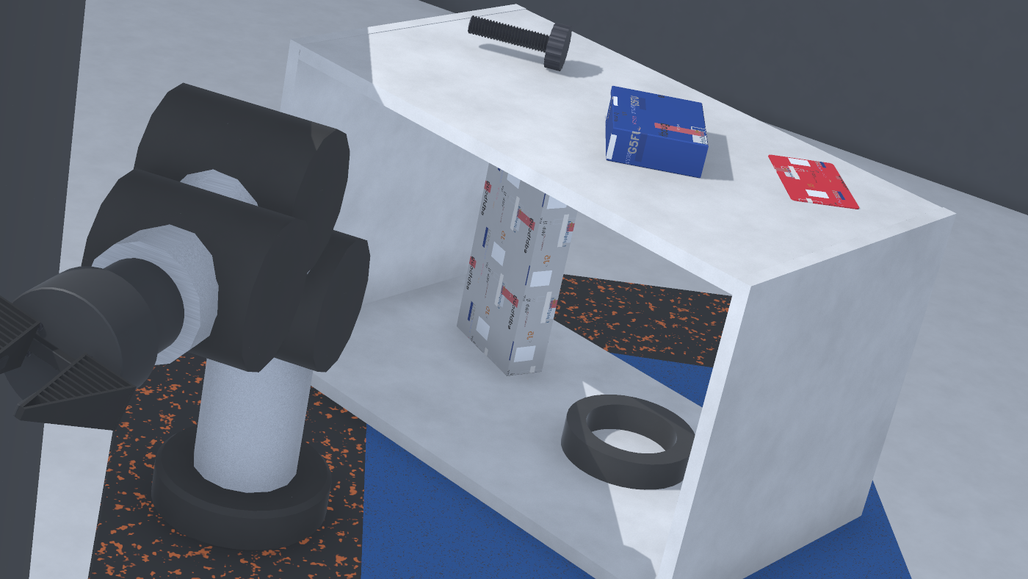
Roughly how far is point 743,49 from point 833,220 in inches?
142.48

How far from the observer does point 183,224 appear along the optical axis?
3.847 feet

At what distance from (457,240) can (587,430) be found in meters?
0.310

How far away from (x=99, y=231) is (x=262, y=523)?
0.314 metres

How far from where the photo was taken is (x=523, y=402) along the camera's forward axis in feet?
5.468

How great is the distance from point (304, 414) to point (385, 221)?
350 millimetres

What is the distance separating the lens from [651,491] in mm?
1576

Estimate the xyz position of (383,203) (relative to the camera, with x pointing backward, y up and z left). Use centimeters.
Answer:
(-173.2, 7.5, 11.5)

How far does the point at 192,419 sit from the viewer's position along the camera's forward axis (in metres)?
1.566

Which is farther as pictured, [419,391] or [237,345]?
[419,391]

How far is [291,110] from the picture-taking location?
5.227ft

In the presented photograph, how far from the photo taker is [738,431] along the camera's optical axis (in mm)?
1395

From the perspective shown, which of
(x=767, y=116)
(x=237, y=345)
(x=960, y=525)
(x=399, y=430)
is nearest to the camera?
(x=237, y=345)

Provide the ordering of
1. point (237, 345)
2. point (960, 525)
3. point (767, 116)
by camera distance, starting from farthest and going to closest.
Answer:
1. point (767, 116)
2. point (960, 525)
3. point (237, 345)

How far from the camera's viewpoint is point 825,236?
141.8cm

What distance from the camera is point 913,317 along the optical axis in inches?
60.35

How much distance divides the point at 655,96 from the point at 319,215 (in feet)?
1.225

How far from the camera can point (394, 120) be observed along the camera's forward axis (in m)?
1.693

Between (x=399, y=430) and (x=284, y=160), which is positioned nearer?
(x=284, y=160)

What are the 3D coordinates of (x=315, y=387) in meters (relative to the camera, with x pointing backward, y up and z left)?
(-1.645, -0.082, 0.166)

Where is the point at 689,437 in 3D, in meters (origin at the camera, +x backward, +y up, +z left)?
(-1.617, -0.122, -0.144)

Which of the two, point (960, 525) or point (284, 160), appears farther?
point (960, 525)

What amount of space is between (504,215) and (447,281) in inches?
7.10
